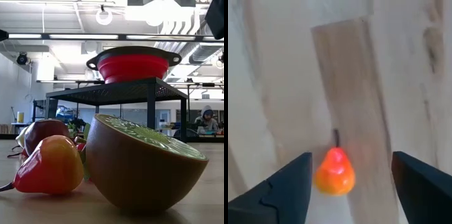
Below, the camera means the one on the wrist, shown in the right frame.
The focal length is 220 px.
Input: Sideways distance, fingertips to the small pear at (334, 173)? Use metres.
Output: 0.012 metres left
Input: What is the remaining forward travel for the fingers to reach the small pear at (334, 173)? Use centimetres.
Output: about 4.2 centimetres
